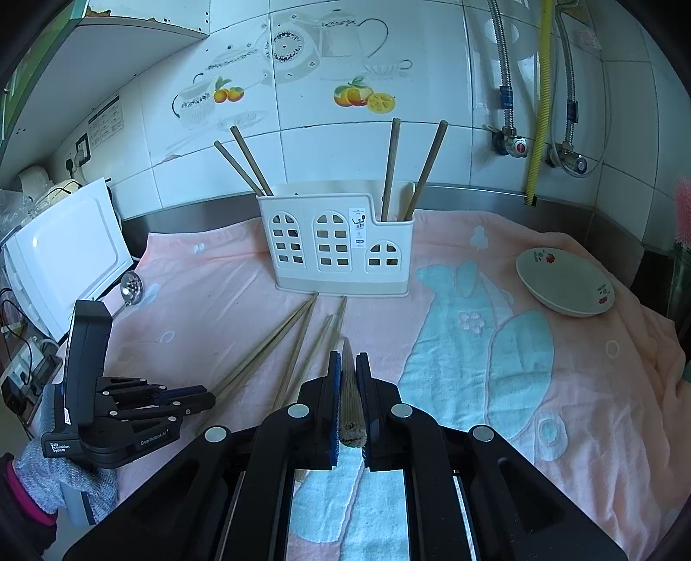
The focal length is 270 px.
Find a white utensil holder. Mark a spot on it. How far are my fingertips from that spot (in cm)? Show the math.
Where the fingertips would meet: pixel (346, 366), depth: about 12.9 cm
White utensil holder: pixel (329, 242), depth: about 31.9 cm
Ahead = object depth - fingertip depth = 31.9 - 12.9 = 19.0 cm
Right of the fingertips: about -1.9 cm
Down from the fingertips: about -9.9 cm
Total distance = sqrt(ahead^2 + right^2 + down^2) = sqrt(19.0^2 + (-1.9)^2 + (-9.9)^2) = 21.5 cm
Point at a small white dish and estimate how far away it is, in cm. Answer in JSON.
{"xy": [567, 283], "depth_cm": 32.4}
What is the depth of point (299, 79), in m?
0.331
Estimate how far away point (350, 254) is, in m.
0.325
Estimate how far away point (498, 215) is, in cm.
39.9
